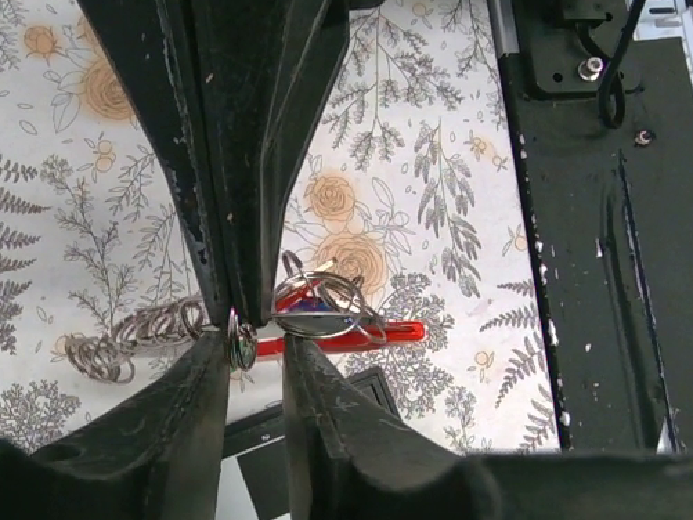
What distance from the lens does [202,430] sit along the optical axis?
0.316 feet

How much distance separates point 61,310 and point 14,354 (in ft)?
0.112

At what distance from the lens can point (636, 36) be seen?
413mm

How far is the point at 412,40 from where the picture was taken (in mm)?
385

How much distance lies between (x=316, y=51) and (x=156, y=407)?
0.093 m

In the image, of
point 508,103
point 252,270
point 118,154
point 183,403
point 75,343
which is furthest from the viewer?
point 508,103

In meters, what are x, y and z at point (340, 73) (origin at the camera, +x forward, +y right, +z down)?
(0.370, -0.005, -0.114)

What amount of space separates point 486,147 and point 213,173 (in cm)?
29.5

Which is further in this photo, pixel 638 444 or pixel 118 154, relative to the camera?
pixel 638 444

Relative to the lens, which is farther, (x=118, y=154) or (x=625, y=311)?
(x=625, y=311)

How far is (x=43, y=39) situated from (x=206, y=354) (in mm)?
304

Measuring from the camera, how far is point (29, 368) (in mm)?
297

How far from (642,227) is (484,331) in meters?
0.119

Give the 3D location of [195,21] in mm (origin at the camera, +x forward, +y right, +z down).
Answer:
(97, -25, -40)

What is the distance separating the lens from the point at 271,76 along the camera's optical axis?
102 millimetres

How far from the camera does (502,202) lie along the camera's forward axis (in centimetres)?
37.3

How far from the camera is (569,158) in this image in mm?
387

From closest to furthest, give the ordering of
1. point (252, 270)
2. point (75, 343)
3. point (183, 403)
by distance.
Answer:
point (183, 403) < point (252, 270) < point (75, 343)

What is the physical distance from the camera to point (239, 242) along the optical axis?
117 mm

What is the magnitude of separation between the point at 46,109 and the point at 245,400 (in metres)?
0.204

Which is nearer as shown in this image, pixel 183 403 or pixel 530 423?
pixel 183 403

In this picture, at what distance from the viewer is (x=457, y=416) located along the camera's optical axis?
1.118 feet

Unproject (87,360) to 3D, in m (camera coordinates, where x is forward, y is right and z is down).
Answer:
(0.304, -0.140, 0.054)
